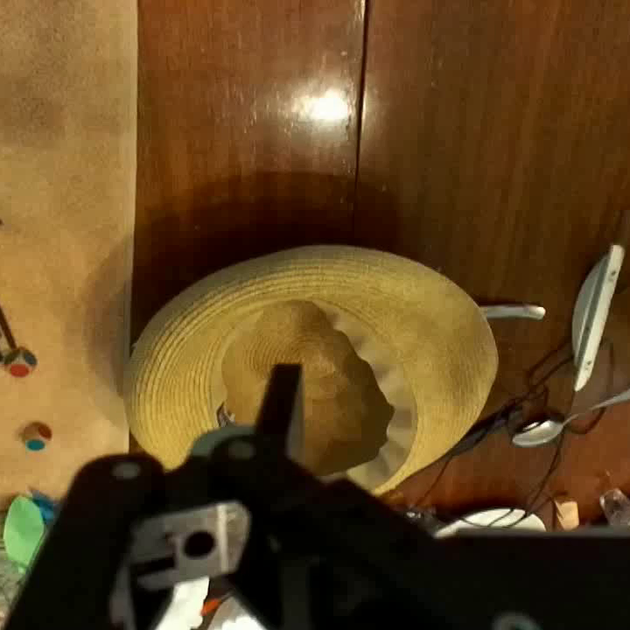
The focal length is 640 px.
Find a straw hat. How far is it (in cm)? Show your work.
Location: (435, 325)
Edges: (138, 339), (492, 386)
Size in pixels = √((492 - 138)² + (386 - 339)²) = 357 px
Actual size ≈ 30.9 cm
Distance = focal length × actual size / size in pixels = 640 × 30.9 / 357 = 55.4 cm
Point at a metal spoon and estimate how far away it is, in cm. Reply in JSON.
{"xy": [538, 433], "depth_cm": 81.7}
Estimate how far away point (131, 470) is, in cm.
10.6
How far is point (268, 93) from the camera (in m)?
0.51
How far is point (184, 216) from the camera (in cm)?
54.6
